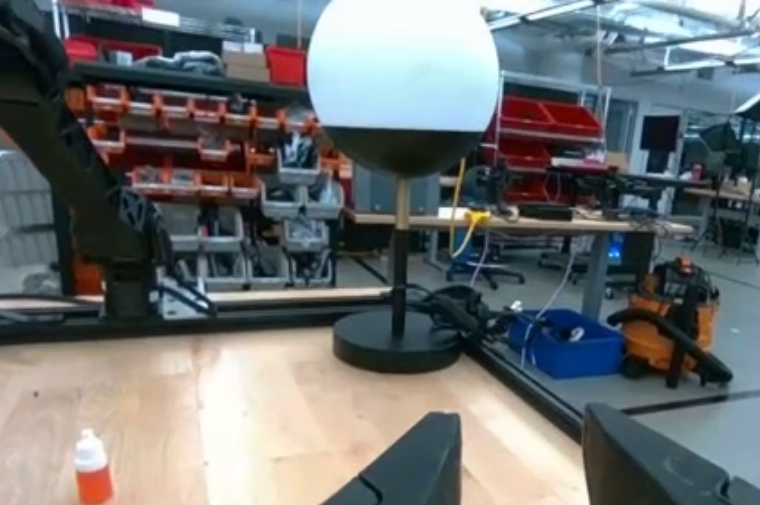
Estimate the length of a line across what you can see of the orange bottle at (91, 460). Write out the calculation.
Real size ≈ 5.0 cm
Edges: (87, 429), (97, 504)
Apparent size = √((97 − 87)² + (504 − 429)²) = 76 px
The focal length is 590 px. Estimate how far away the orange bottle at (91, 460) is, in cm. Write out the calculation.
Depth = focal length × real size / apparent size = 590 × 5.0 / 76 = 38.8 cm
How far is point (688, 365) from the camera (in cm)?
293.6
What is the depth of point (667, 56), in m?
5.278
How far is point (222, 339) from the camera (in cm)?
70.2
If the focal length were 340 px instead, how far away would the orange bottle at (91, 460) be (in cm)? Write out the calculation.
Depth = focal length × real size / apparent size = 340 × 5.0 / 76 = 22.4 cm
